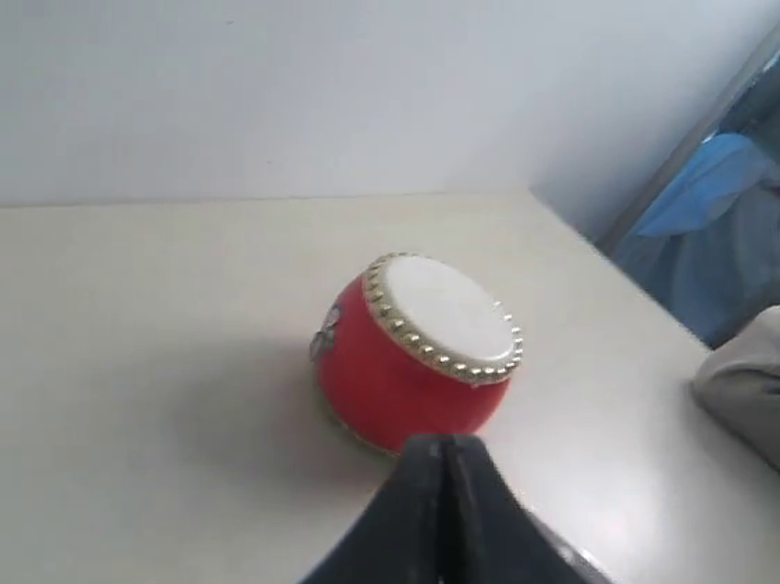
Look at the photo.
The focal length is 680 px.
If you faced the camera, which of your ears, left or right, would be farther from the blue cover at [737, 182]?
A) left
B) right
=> B
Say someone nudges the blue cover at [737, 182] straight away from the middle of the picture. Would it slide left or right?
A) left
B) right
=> B
